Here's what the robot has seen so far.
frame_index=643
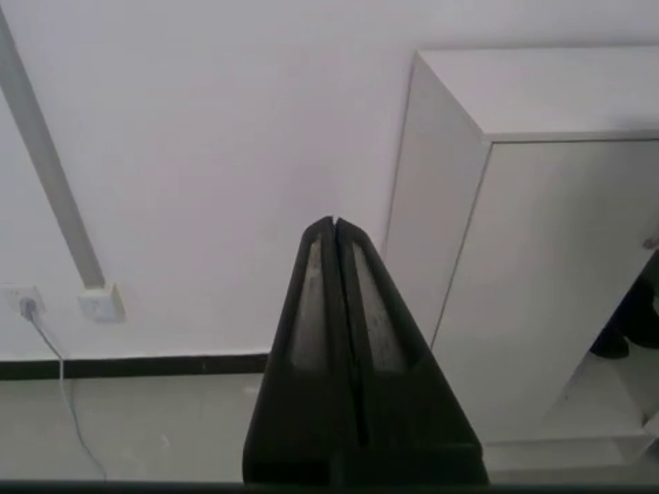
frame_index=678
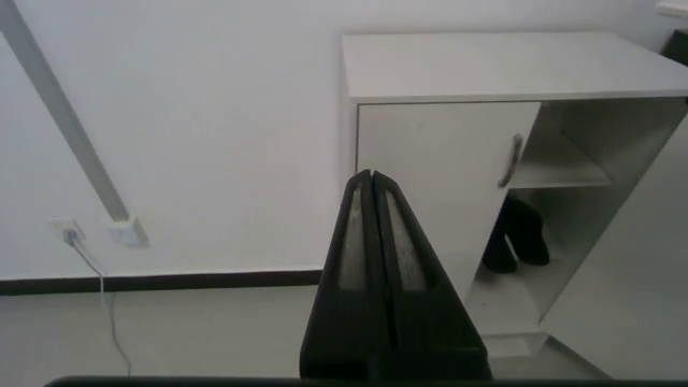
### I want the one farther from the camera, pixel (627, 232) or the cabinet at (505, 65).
pixel (627, 232)

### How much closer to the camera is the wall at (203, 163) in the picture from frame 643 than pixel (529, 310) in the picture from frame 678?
204 mm

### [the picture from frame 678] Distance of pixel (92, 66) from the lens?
687 mm

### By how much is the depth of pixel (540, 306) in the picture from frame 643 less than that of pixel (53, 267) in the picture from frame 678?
450 mm

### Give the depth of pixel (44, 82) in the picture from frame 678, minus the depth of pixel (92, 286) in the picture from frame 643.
-176 mm

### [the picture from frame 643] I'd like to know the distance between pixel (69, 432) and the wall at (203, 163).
727 mm

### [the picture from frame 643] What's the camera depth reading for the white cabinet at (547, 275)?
571 mm

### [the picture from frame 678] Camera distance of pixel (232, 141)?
807 mm

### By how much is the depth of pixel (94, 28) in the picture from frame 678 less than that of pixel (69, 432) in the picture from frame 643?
338 mm

